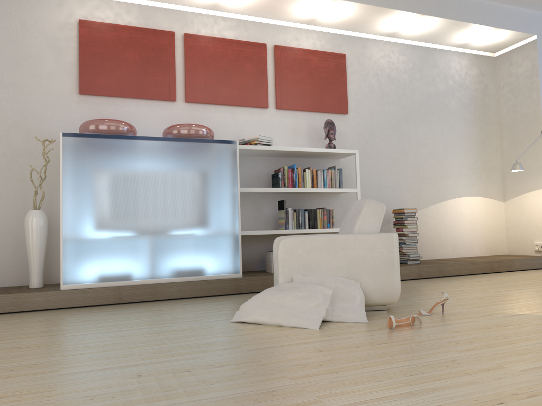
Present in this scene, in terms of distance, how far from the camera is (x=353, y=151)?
5.58m

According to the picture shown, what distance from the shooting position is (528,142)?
6.66 metres

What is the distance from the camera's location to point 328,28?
610 cm

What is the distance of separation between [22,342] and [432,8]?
5.68 meters

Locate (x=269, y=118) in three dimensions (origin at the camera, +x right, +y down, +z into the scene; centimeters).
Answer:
(-2, -103, 570)

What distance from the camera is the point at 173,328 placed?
122 inches

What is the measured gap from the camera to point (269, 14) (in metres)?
5.66

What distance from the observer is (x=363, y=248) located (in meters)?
3.42

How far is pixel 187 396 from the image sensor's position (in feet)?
5.86

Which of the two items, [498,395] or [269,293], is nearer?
[498,395]

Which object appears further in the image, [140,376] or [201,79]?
[201,79]

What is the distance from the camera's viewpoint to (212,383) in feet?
6.36

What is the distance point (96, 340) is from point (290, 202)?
331 centimetres

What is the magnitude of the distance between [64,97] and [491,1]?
5487mm

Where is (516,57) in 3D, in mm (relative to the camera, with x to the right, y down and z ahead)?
(3572, -2115, 6834)

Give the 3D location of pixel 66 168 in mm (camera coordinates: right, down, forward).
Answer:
(-1818, -304, 4182)

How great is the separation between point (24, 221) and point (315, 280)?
3.06 m

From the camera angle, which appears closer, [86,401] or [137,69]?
[86,401]

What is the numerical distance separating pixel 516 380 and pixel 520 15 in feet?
20.2

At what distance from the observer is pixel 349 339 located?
2637 mm

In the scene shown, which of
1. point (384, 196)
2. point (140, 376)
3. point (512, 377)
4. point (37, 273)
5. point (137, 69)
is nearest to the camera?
point (512, 377)

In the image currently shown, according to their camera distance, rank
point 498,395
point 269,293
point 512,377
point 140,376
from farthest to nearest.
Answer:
point 269,293 > point 140,376 > point 512,377 > point 498,395

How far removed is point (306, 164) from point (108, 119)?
2448mm
